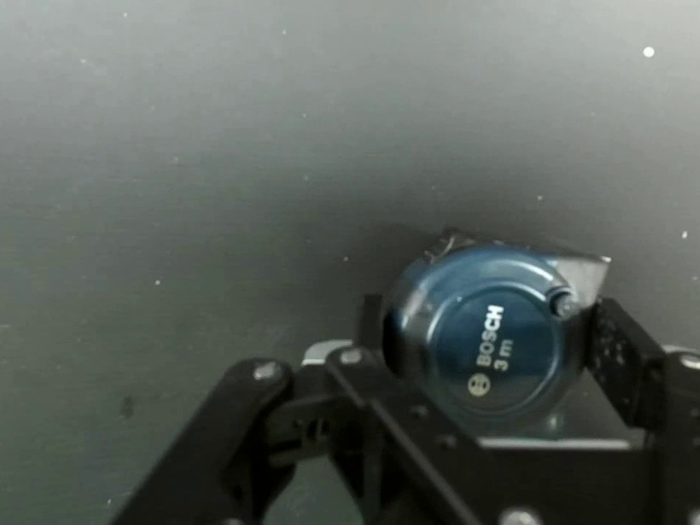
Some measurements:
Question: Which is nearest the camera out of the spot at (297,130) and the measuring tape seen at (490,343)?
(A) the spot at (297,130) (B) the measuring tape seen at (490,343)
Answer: (B)

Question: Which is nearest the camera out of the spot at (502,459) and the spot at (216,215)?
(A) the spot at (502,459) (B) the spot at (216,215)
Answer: (A)

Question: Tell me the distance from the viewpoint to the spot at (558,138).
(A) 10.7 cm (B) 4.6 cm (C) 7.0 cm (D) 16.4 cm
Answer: (D)

